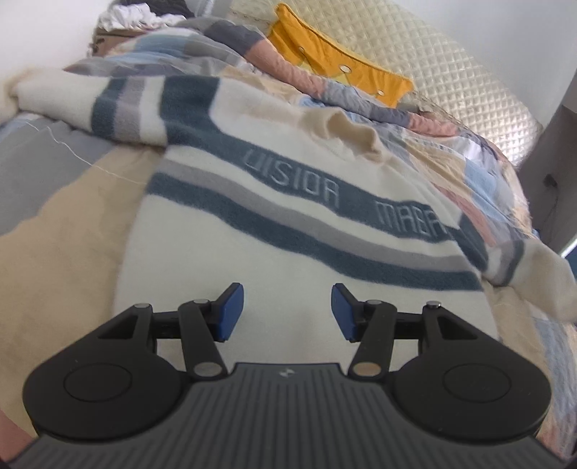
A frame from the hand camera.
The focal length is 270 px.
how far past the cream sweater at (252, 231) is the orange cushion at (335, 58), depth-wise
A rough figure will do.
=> Approximately 704 millimeters.
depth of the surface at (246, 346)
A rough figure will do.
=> Approximately 179 millimeters.
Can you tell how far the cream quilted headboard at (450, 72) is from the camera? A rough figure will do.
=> Approximately 1016 millimeters.
